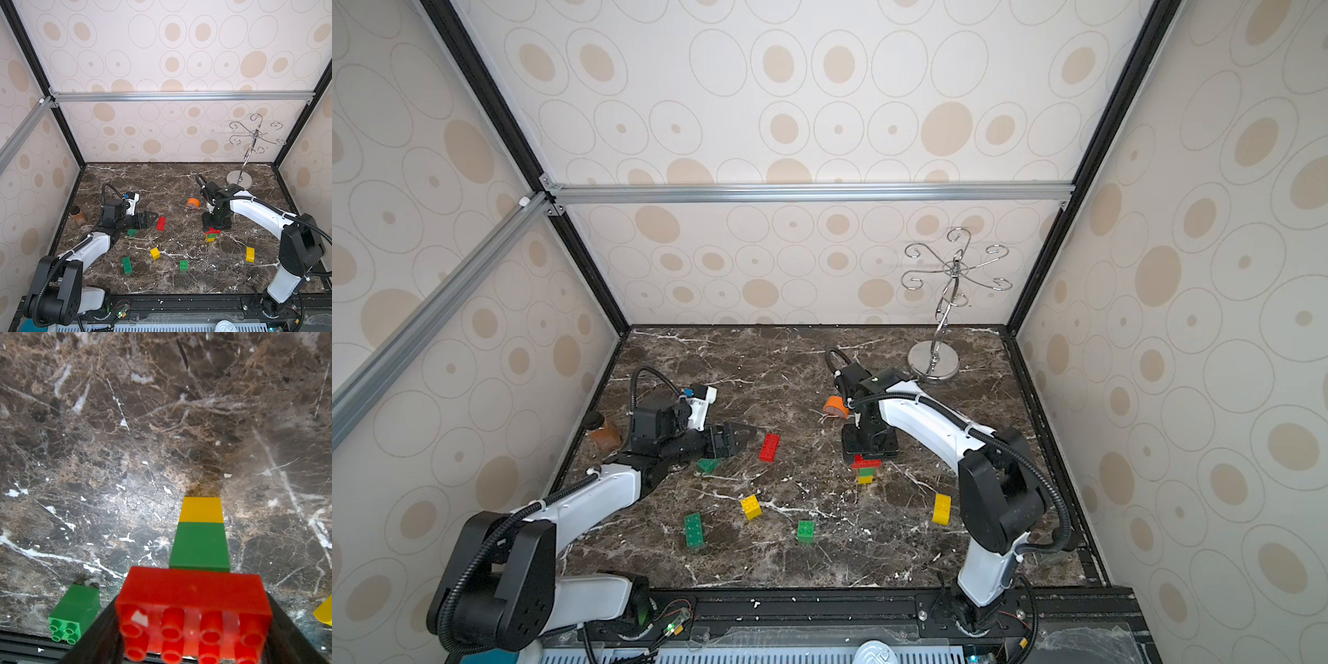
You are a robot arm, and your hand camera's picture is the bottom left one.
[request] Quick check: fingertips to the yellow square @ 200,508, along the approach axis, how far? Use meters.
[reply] 0.062 m.
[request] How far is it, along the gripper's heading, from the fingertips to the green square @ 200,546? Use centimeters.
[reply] 2.2 cm.
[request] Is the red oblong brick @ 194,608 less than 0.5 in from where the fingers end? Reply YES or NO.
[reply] NO.
